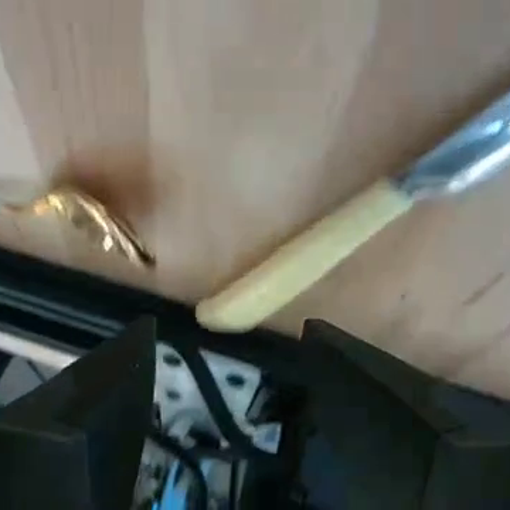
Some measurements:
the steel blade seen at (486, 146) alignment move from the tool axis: 6 cm to the right, 4 cm up
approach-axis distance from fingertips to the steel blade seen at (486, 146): 2 cm
